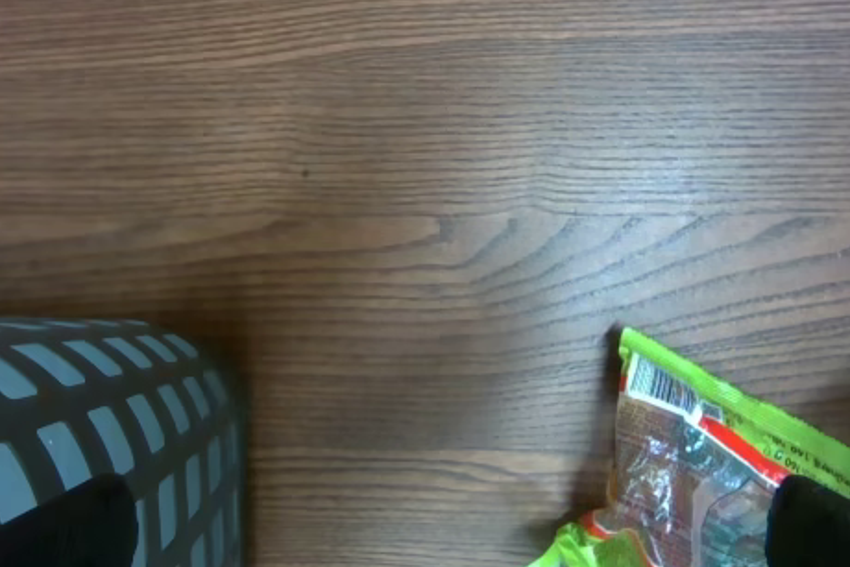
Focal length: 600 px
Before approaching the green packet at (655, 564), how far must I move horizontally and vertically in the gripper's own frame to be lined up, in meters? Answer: Go 0.097 m right and 0.157 m down.
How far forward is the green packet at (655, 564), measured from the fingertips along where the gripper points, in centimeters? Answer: 12.0 cm along the approach axis.
